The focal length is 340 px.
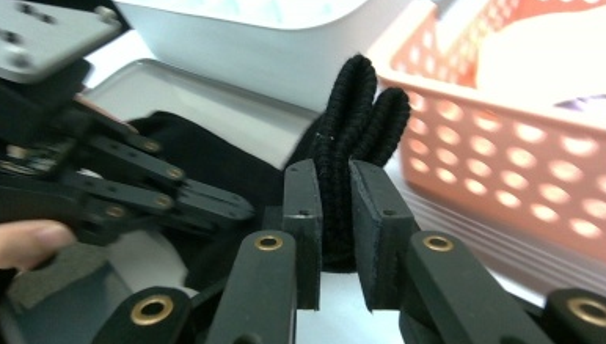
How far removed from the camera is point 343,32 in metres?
0.207

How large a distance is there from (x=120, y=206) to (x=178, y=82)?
0.229 meters

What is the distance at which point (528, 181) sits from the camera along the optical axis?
14.3cm

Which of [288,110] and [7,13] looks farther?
[288,110]

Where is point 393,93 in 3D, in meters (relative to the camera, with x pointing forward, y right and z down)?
(0.120, 0.032, -0.028)

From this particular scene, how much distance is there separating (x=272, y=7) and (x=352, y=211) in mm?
270

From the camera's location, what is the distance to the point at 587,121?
4.23 inches

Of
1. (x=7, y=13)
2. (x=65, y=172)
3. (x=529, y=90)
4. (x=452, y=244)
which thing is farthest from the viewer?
(x=529, y=90)

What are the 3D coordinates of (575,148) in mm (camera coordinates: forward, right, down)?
(118, 95, -8)

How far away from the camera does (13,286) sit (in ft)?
0.750

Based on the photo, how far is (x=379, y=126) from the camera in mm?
116

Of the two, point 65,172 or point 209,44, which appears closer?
point 65,172

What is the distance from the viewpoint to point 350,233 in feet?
0.319

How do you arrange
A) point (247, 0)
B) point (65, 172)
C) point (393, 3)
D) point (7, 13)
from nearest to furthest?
point (7, 13)
point (65, 172)
point (393, 3)
point (247, 0)

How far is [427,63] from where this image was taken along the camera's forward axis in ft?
0.610

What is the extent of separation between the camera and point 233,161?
24.3 cm

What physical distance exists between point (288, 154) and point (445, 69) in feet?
0.380

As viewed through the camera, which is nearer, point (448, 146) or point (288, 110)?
point (448, 146)

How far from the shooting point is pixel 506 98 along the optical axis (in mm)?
122

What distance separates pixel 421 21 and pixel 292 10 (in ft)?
0.552

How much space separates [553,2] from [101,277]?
375 millimetres

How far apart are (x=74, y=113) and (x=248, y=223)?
0.106 m

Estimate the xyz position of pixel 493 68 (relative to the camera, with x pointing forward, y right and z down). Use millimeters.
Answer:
(228, 128, -70)
